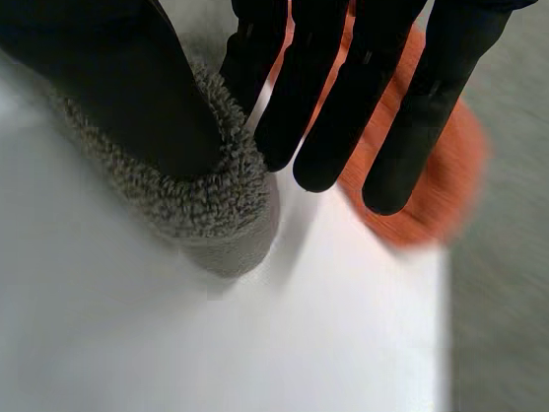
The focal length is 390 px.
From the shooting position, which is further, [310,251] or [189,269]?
[310,251]

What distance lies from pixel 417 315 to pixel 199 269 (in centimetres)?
15.0

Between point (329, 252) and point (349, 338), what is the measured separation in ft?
0.14

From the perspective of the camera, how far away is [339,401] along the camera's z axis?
0.16m

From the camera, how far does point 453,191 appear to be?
223 mm

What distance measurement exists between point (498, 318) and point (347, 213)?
767 millimetres

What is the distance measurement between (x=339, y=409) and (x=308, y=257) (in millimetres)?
67

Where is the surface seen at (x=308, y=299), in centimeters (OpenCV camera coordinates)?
(1.6, 4.2, 17.8)

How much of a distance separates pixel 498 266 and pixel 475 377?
1.191 ft

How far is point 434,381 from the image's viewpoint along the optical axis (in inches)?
8.56

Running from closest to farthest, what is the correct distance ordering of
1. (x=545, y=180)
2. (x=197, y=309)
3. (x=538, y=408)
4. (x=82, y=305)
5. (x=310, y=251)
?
(x=82, y=305) → (x=197, y=309) → (x=310, y=251) → (x=545, y=180) → (x=538, y=408)

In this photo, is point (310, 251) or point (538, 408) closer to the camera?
point (310, 251)

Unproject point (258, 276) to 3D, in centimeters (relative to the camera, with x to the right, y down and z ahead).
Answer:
(-0.7, 2.9, 16.3)

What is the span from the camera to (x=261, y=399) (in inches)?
5.49

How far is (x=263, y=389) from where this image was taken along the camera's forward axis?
142 mm

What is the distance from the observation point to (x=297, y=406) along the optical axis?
5.83 inches

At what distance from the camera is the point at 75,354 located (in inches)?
4.40

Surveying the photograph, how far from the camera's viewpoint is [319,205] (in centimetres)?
21.0

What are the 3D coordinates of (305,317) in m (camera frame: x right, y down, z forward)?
(0.013, 0.049, 0.171)

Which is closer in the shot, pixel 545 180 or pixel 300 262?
pixel 300 262

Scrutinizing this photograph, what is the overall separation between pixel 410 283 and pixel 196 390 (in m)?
0.16

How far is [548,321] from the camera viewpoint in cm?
77.7

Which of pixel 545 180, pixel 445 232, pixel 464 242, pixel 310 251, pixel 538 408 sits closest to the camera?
pixel 310 251
